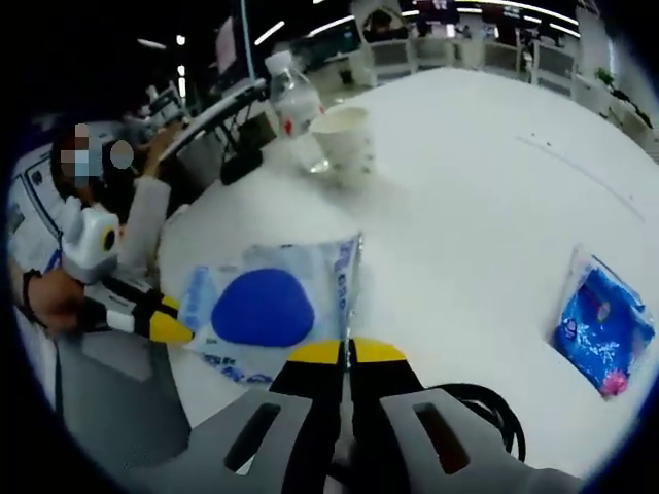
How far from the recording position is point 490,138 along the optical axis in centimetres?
24.2

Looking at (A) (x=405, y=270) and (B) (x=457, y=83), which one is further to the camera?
(B) (x=457, y=83)

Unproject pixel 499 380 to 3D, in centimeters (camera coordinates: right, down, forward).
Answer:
(10.4, 9.0, 9.1)

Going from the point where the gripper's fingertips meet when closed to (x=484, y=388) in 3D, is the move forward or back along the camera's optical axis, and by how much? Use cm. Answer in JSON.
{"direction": "back", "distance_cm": 3.8}

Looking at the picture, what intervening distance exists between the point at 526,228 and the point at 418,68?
267.7 centimetres

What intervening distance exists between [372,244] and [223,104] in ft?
1.293

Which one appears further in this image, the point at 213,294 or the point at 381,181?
the point at 381,181

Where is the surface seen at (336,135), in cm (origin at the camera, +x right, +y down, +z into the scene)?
(-0.3, -10.1, 18.9)

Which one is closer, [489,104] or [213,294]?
[213,294]

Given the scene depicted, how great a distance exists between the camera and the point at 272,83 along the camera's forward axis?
210 mm

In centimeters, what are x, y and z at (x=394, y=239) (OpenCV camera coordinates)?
(4.9, -0.2, 18.9)

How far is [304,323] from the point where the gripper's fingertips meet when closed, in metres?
0.047

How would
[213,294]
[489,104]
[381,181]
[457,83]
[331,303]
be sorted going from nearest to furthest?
[331,303] < [213,294] < [381,181] < [489,104] < [457,83]

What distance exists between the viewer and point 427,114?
33.4cm

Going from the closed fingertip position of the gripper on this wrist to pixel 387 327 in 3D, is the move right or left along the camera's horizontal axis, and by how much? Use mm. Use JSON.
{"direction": "right", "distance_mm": 23}

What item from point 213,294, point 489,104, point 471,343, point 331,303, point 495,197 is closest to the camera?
point 471,343

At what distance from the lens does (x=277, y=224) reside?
0.823 ft

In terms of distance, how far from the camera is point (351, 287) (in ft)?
0.514

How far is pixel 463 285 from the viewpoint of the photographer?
14.3cm

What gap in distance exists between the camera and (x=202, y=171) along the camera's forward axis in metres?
1.364

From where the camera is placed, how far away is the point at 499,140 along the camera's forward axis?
0.235 meters

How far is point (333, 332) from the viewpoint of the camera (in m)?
0.143

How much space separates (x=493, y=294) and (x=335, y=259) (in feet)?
0.424

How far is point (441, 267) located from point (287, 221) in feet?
0.566

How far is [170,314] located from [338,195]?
24.1cm

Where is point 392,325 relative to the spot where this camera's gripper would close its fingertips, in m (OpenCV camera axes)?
(0.026, 0.004, 0.015)

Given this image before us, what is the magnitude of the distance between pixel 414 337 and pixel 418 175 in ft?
0.583
